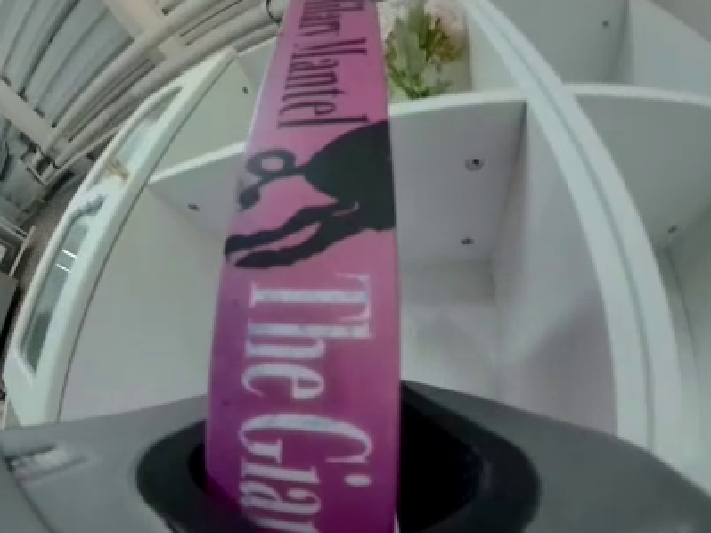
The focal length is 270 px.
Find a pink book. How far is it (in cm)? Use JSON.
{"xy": [303, 375], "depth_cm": 5.5}
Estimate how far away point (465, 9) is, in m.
0.27
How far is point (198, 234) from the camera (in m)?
0.36
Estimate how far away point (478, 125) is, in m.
0.19
